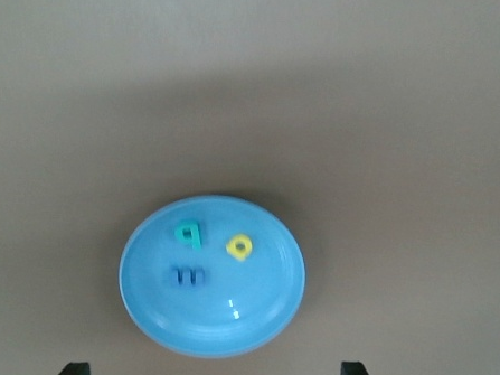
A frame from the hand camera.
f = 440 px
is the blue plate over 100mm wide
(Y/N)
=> Y.
